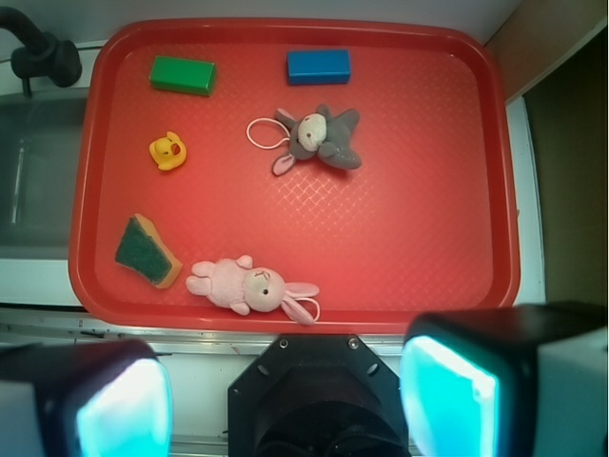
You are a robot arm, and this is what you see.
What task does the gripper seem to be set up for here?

It seems set up to pick up or sort small objects on a tray.

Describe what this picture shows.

A gripper is above a red tray holding a green block, a blue block, a small yellow duck, a sponge, a grey plush toy and a pink plush bunny.

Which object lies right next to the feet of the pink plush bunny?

The sponge

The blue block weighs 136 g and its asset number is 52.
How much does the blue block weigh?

The blue block weighs 136 g.

How far is the duck at [167, 152] from where the picture was taken (cm)? Round it. Leave out the unit.

28

